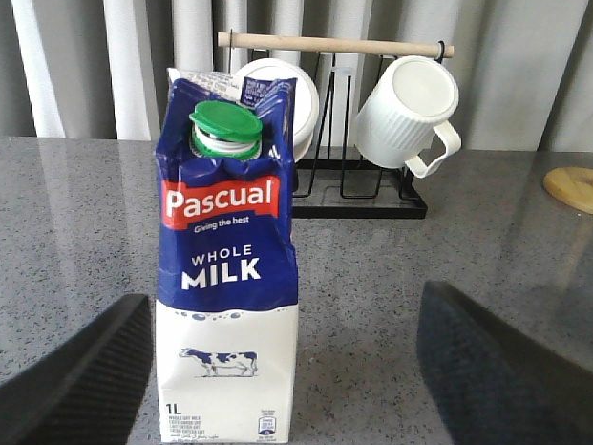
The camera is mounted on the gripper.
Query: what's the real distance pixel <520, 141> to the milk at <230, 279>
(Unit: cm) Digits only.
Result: 63.2
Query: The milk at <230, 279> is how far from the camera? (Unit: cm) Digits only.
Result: 21.4
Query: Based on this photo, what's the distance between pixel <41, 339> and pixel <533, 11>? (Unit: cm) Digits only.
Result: 66.1
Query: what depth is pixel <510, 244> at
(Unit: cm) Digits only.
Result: 48.9
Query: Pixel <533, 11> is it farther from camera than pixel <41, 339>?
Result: yes
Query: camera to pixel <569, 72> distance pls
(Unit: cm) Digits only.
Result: 64.3
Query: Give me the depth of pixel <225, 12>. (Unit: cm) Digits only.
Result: 56.5
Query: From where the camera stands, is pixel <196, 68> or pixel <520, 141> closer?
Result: pixel <196, 68>
